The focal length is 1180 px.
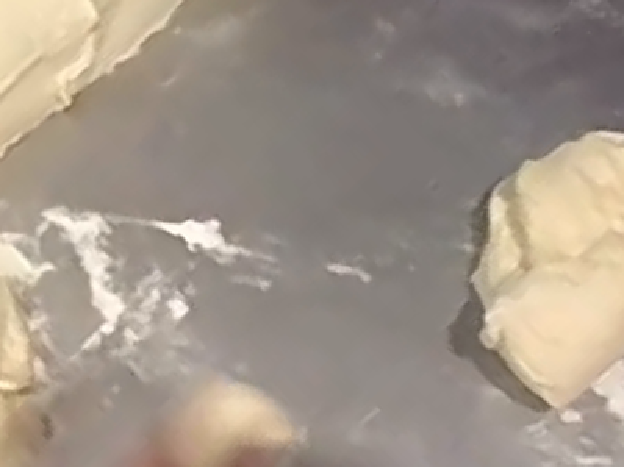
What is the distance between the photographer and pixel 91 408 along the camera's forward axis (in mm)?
630

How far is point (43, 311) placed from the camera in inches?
25.90

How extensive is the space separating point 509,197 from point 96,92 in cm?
26.2

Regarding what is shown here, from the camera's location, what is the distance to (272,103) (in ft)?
2.283

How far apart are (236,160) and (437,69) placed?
5.19 inches

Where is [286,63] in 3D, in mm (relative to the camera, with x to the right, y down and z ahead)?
(-15, -101, 707)

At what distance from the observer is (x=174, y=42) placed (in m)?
0.718

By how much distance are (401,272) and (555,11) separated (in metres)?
0.195

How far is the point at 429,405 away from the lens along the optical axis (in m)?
0.624

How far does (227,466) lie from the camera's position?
1.692 ft

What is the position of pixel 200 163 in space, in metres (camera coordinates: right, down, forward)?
(-0.064, -0.041, 0.690)

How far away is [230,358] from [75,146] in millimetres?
166

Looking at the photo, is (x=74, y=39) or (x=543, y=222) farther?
(x=74, y=39)

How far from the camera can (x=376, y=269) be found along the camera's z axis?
25.86 inches

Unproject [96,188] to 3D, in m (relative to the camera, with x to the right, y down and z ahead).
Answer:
(-0.125, -0.026, 0.692)

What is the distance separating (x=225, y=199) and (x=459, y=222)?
134mm

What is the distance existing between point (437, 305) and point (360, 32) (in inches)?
7.19

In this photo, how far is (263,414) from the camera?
0.526 m

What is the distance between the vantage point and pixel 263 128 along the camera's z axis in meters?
0.691
